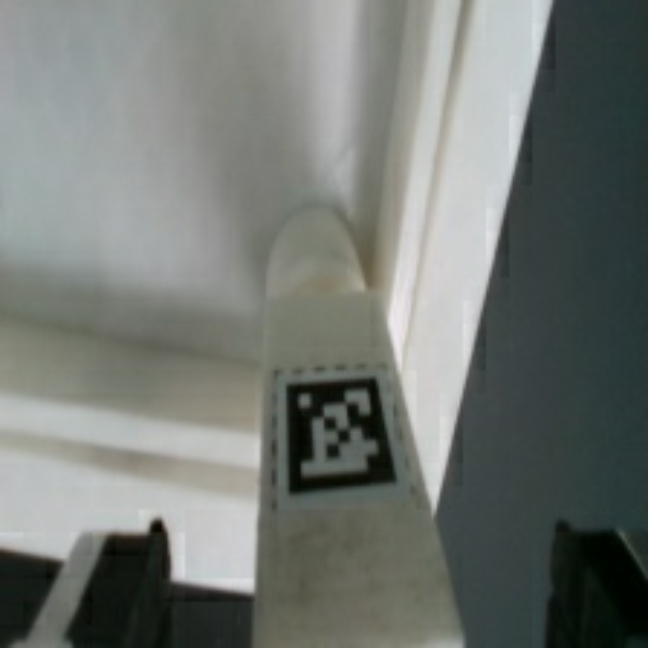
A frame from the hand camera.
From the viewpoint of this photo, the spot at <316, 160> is 15.3 centimetres away.
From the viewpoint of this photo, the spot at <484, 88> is 12.6 centimetres away.
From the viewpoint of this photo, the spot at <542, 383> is 18.8 centimetres away.
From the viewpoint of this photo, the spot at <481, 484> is 19.6 centimetres away.
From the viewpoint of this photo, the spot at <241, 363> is 16.5 centimetres away.
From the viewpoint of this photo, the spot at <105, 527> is 14.3 centimetres away.
